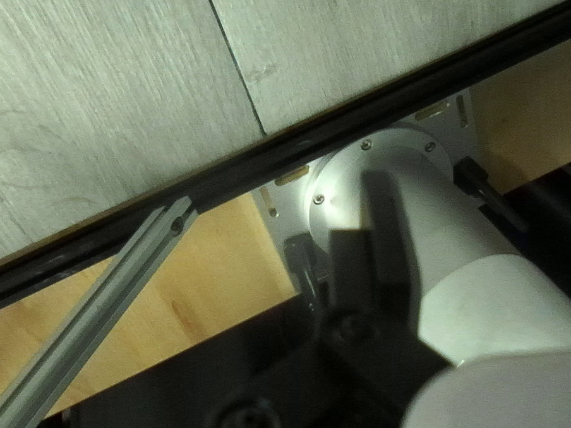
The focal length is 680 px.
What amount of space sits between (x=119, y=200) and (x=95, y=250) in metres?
0.04

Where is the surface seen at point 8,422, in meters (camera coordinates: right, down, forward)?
(-0.149, 0.113, 0.381)

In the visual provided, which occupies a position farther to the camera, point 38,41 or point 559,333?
point 38,41

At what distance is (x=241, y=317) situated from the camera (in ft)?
1.91

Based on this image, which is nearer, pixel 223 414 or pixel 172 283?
pixel 223 414

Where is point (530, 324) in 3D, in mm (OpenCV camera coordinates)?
(130, 58, 359)

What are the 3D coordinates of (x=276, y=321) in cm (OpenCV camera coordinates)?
(-0.8, 10.7, 68.4)

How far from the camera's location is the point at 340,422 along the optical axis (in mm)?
106

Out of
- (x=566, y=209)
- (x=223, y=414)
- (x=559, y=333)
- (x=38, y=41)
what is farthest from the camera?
(x=566, y=209)

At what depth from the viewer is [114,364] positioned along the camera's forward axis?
565 mm

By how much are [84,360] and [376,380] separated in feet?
1.14

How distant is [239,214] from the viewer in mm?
522

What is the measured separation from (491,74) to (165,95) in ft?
0.78

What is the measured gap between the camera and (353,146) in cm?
51.5

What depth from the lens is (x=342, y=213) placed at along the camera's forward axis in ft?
1.75

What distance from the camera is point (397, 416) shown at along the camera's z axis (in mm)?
94

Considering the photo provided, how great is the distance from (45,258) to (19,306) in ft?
0.17

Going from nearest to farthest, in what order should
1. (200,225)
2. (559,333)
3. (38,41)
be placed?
1. (559,333)
2. (38,41)
3. (200,225)

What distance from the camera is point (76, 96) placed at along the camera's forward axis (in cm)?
43.4

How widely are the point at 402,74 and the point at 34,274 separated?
0.29 metres

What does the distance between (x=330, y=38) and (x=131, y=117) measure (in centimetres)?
14.3

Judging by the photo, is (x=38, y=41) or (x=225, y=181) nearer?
(x=38, y=41)

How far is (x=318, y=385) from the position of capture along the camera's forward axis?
0.348 ft
